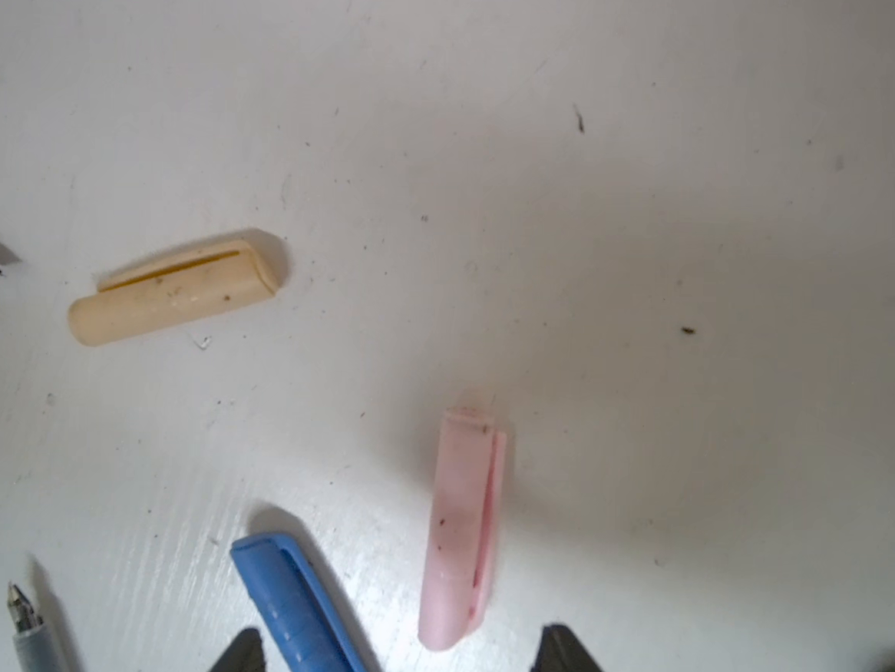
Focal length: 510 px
Compute the real length of the pink cap. In m, please. Answer: Approximately 0.061 meters
How wide is the pink cap where the fingers would close on it? In m, please. Answer: Approximately 0.018 meters
